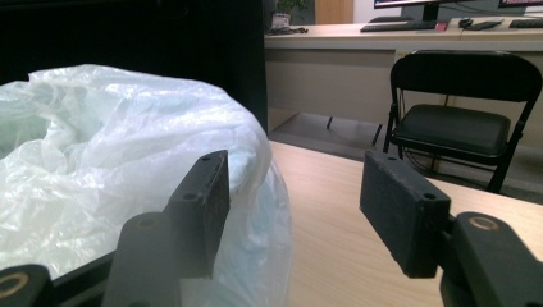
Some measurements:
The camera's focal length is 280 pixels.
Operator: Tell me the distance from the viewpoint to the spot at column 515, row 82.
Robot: About 859 mm from the camera.
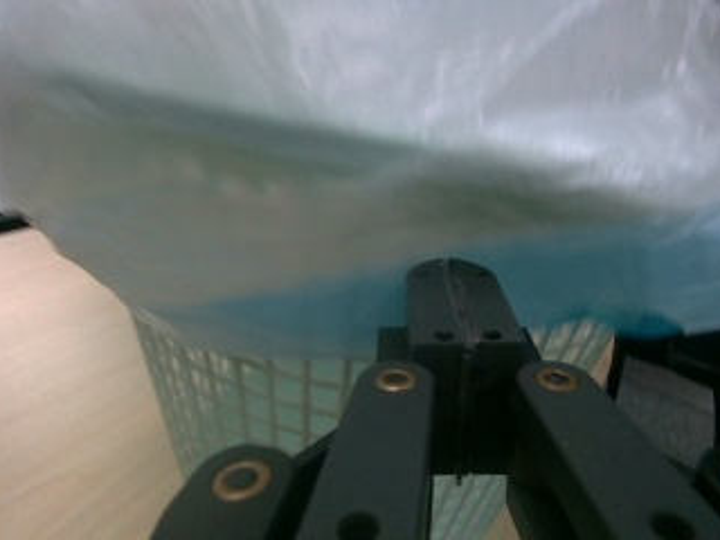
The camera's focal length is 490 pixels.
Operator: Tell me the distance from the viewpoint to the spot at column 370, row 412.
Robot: About 64 mm from the camera.
